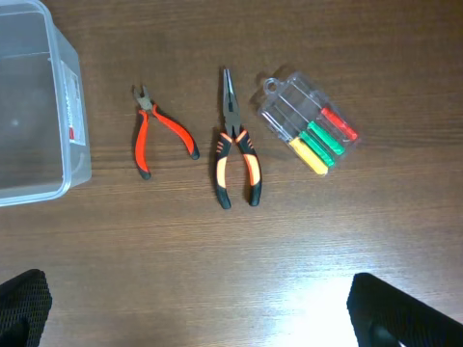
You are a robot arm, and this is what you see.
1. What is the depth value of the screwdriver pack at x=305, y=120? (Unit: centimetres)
38cm
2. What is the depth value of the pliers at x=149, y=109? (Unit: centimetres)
38cm
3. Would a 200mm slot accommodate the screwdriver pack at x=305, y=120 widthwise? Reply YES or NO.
YES
